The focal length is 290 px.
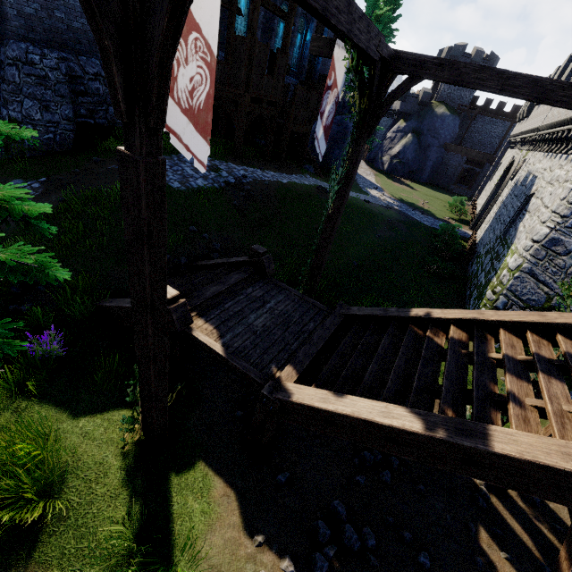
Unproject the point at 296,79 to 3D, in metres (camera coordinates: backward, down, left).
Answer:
(-28.27, -20.36, -1.02)

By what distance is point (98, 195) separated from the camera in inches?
385

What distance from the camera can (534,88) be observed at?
4.99 m

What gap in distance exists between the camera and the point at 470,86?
5379 mm

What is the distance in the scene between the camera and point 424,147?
4325 centimetres

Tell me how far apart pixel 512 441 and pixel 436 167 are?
50.0 metres

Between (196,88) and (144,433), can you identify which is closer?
(196,88)

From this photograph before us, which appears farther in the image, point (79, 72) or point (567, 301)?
point (79, 72)

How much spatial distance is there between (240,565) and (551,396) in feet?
15.4

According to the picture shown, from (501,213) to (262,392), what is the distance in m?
20.0

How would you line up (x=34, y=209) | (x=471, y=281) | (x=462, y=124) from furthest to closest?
(x=462, y=124) → (x=471, y=281) → (x=34, y=209)

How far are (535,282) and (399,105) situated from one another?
47.3 m

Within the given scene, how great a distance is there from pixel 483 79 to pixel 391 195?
29007 millimetres

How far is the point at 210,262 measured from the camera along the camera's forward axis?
8.84 metres

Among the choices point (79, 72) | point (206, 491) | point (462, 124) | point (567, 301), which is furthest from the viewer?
point (462, 124)

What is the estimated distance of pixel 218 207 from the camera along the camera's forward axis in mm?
11664

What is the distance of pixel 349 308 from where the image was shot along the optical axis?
7.09m

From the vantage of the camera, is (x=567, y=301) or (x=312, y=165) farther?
(x=312, y=165)

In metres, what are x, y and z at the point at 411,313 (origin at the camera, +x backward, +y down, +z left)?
(-6.19, 0.59, -2.72)

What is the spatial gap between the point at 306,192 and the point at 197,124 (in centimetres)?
1402

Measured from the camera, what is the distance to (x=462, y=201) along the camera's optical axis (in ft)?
113

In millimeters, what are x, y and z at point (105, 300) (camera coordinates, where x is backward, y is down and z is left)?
(-7059, 364, 4445)

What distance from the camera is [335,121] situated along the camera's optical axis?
31094mm
